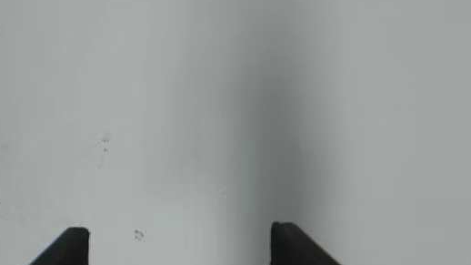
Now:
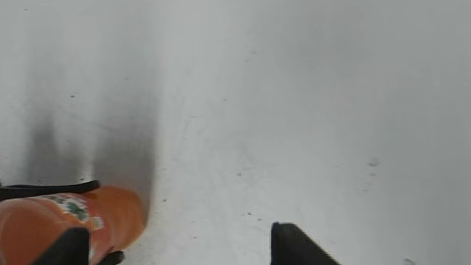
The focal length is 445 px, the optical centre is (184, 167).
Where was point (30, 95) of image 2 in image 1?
out of view
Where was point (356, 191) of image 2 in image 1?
[93, 167]
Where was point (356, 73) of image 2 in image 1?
[89, 51]
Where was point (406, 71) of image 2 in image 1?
[133, 49]
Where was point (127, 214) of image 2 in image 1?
out of view
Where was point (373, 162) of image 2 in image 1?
[107, 137]
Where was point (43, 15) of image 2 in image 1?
out of view
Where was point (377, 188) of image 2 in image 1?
[112, 163]
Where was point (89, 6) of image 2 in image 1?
out of view
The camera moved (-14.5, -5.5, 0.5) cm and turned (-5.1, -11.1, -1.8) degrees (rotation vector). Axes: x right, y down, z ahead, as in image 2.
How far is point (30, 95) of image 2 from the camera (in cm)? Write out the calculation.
Same point in image 1: out of view, so can't triangulate
Depth by eye: about 44.6 cm
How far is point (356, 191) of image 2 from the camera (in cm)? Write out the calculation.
Same point in image 1: (93, 167)
Lens distortion: small
Corrected for the turn = (93, 167) rotated by (5.1, 11.1, 1.8) degrees = (181, 126)
Disparity in x = 181 - 356 = -175 px
Pixels from centre = 181 - 184 = -3 px
Depth = (focal length * move right - pixels from centre * move ahead) / disparity = (445 * (-14.5) - (-3) * 0.5) / (-175) = (-6452.5 - (-1.5)) / (-175) = -6451 / (-175) = 36.9 cm
